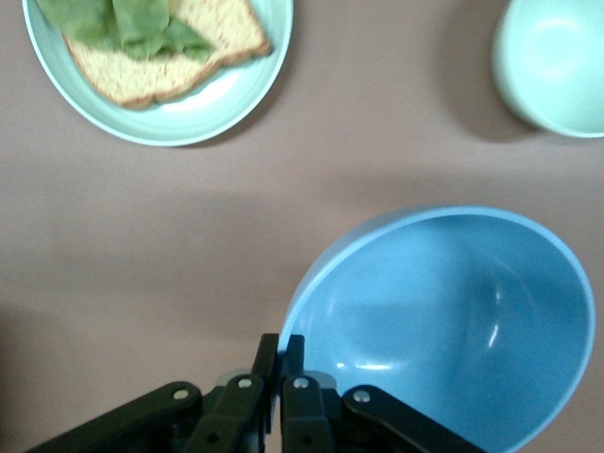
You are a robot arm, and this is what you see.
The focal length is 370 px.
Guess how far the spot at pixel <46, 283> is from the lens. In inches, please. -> I'd say 13.4 in.
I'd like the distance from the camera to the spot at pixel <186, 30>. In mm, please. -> It's roughly 270 mm from the lens.
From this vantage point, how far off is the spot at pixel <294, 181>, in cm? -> Estimated at 32.1 cm.
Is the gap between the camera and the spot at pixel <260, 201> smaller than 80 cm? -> Yes
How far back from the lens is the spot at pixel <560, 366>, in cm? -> Somewhere near 15.6 cm.
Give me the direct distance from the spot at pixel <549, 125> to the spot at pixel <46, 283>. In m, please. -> They're about 0.443 m apart.
